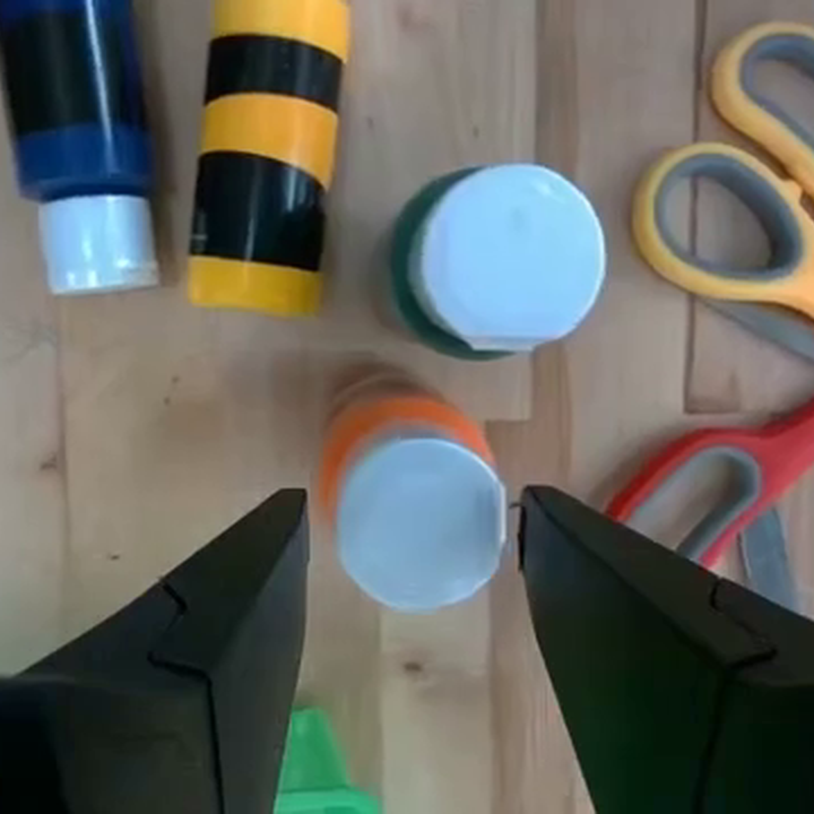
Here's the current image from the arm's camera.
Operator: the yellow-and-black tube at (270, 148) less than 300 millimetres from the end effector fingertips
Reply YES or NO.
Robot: YES
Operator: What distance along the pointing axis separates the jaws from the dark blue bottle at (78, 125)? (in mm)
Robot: about 83 millimetres
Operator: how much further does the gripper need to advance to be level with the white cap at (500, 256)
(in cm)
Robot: about 1.0 centimetres
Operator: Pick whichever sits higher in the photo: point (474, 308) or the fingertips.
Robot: point (474, 308)
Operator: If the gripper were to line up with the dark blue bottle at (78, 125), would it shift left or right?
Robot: left
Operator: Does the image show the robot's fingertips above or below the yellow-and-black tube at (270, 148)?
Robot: below
